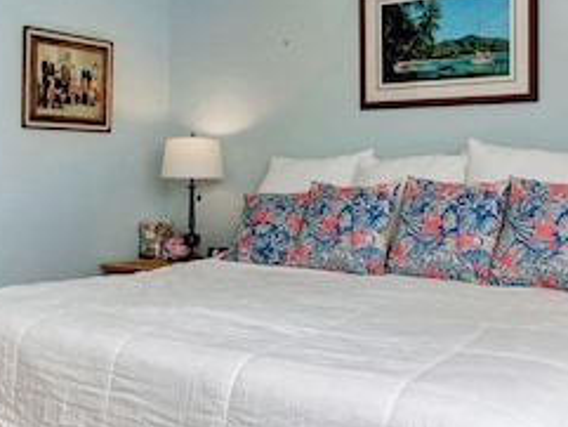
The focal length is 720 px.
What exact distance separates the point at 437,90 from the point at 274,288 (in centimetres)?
144

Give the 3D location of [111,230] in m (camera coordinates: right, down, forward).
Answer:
(-0.98, 0.09, 4.03)

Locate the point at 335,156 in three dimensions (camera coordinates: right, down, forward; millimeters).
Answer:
(250, -286, 3610)

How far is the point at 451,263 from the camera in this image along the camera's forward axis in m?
2.68

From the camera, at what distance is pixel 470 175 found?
3.06m

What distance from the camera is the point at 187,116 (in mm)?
4281

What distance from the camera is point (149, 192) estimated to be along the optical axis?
4278 millimetres

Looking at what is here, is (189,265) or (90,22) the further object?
(90,22)

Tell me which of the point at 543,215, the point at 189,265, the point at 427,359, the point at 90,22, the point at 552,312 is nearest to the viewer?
the point at 427,359

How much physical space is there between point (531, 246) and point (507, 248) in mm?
83

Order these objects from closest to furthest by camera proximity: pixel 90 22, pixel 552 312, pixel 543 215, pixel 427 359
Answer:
pixel 427 359 → pixel 552 312 → pixel 543 215 → pixel 90 22

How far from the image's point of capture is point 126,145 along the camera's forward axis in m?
4.11

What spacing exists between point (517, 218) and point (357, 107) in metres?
1.23

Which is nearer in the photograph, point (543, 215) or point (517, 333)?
point (517, 333)

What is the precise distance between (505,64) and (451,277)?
1113 millimetres

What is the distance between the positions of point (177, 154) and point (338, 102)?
905 millimetres

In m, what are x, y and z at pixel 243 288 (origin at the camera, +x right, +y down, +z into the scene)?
(-0.14, 0.26, 2.48)

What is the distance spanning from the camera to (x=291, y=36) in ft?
12.6

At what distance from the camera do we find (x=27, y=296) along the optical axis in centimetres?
212

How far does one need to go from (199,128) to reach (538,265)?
91.0 inches

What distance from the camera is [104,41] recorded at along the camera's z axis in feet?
12.8

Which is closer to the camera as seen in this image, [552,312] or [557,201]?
[552,312]

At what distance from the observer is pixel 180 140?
3.91 m
